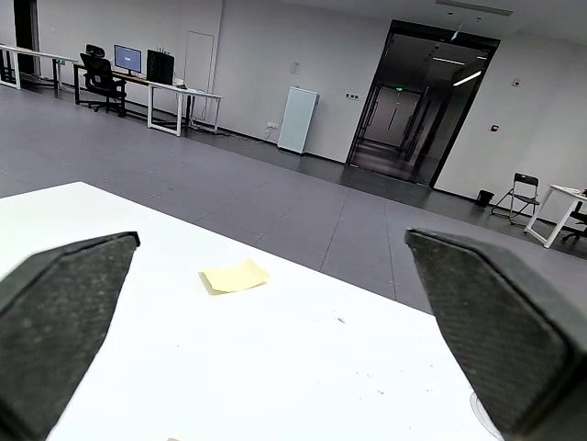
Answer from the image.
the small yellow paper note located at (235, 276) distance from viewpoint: 398 millimetres
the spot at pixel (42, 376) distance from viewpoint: 58 millimetres
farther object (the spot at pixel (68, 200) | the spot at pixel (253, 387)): the spot at pixel (68, 200)
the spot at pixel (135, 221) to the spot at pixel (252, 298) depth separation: 108 millimetres
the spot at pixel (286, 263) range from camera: 471 millimetres
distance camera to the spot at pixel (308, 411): 253 millimetres
